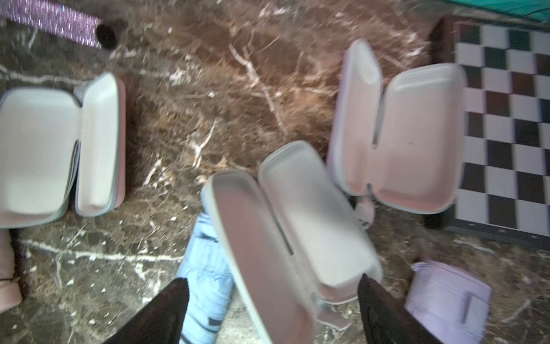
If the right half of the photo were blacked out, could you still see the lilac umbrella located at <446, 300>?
no
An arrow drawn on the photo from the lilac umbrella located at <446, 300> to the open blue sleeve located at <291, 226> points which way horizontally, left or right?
left
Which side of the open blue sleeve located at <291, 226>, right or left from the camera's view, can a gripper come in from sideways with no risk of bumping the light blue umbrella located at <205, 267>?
right
